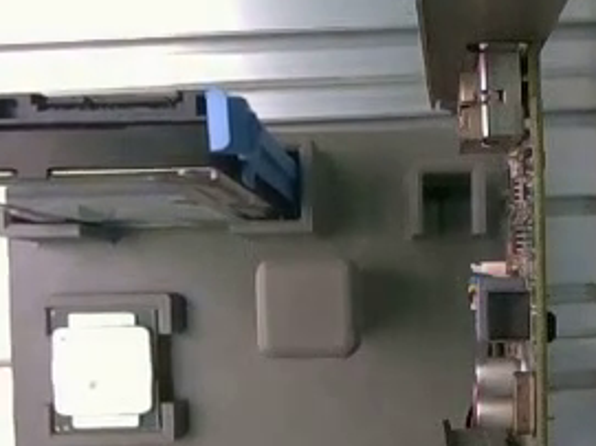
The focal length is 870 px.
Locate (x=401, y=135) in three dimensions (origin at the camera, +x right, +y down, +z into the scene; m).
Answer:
(0.047, -0.039, 0.394)

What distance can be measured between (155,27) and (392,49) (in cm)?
10.8

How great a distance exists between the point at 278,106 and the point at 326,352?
18.2cm

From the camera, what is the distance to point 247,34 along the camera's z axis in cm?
41.2

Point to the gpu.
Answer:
(524, 354)

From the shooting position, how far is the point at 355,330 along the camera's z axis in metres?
0.250

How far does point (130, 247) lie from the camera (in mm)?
403

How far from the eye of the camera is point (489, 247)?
38.3 centimetres

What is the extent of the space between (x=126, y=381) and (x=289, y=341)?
0.154 meters

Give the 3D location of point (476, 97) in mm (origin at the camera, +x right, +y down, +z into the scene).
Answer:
(30, -21, 146)

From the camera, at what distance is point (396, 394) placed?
38.4cm

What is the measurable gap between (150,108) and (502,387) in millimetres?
141

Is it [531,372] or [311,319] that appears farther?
[311,319]

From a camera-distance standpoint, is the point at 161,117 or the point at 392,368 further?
the point at 392,368

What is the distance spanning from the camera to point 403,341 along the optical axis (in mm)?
385

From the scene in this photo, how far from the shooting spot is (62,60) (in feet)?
1.391

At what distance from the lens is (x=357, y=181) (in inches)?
15.52
